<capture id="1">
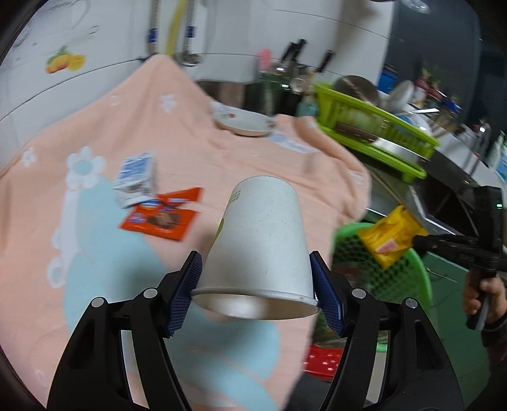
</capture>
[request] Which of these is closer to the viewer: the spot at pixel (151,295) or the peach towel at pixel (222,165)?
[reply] the spot at pixel (151,295)
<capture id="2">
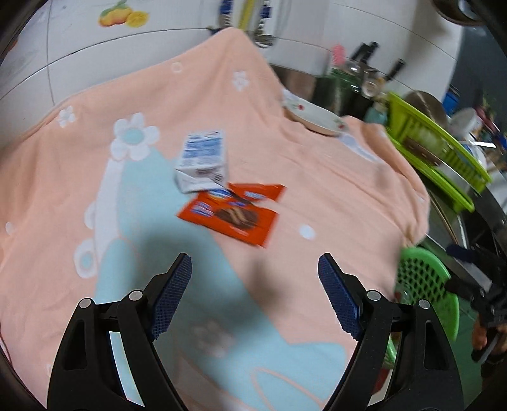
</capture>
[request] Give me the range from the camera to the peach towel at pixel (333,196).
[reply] ~290 millimeters
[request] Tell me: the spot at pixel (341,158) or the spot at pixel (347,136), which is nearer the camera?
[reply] the spot at pixel (341,158)
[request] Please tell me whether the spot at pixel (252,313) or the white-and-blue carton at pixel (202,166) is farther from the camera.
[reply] the white-and-blue carton at pixel (202,166)
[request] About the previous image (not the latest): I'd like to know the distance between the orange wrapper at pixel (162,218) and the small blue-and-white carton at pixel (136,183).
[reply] ~66 millimeters
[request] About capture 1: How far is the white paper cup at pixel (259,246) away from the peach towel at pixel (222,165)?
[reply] ~306 millimeters
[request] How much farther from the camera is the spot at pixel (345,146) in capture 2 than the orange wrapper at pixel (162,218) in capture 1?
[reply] 174 millimeters
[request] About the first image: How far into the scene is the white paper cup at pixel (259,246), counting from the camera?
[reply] ~96 millimeters
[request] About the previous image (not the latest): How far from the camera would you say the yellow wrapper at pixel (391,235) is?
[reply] ~232 millimeters
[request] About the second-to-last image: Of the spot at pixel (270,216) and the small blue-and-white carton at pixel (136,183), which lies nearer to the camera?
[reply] the spot at pixel (270,216)
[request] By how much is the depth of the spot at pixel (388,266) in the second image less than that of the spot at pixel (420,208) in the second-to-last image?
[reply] 178 millimeters
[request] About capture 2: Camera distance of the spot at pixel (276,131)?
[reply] ~398 millimeters
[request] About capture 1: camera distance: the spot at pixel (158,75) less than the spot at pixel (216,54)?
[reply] yep
